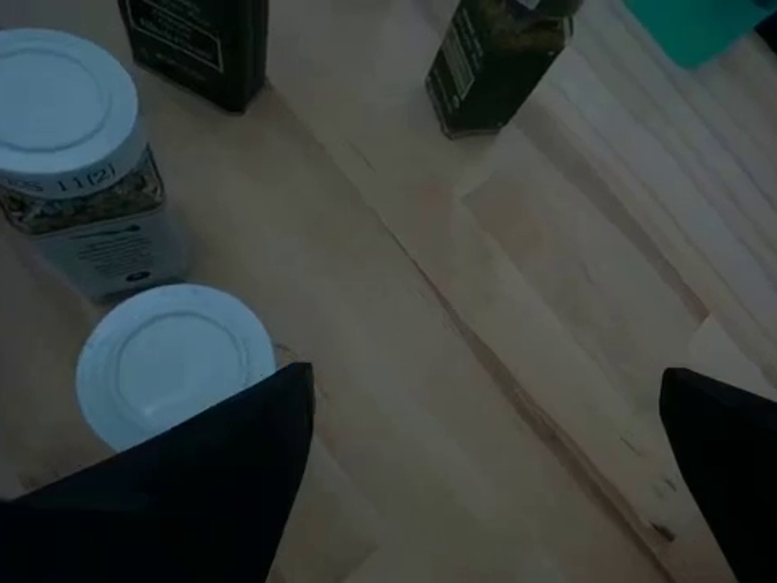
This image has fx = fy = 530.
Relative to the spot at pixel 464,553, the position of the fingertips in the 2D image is higher.
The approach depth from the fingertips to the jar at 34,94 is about 49 mm.
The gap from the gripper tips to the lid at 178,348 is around 80 mm.
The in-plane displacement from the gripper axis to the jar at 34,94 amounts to 118 mm left and 57 mm up.
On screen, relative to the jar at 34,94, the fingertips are lower.
